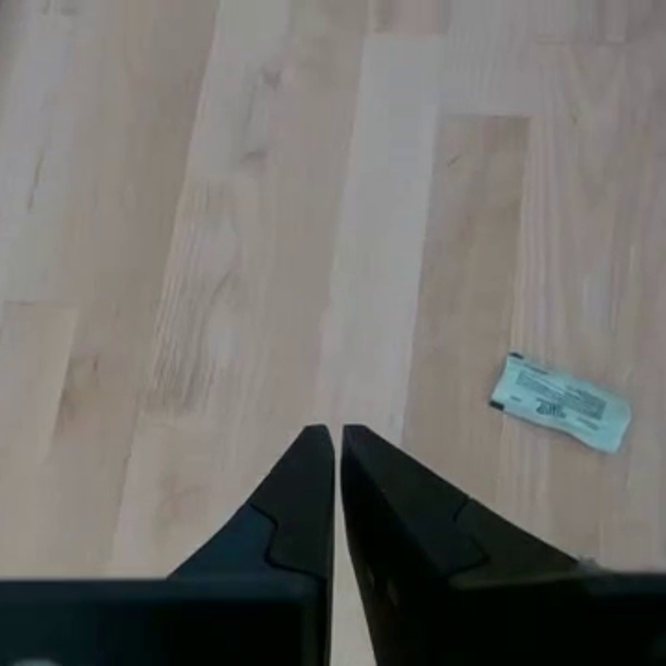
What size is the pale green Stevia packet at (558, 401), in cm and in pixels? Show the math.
Actual span: about 6.0 cm
Edge pixels: (500, 378), (625, 429)
Span in the image = sqrt((625 - 500)^2 + (429 - 378)^2) = 135 px
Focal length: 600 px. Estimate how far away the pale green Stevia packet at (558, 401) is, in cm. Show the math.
Depth = focal length * actual span / span in the image = 600 * 6.0 / 135 = 26.7 cm
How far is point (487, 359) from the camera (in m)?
0.299
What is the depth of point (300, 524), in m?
0.068
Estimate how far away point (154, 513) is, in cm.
31.1
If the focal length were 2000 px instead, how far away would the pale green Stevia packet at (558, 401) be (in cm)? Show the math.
Depth = focal length * actual span / span in the image = 2000 * 6.0 / 135 = 88.9 cm
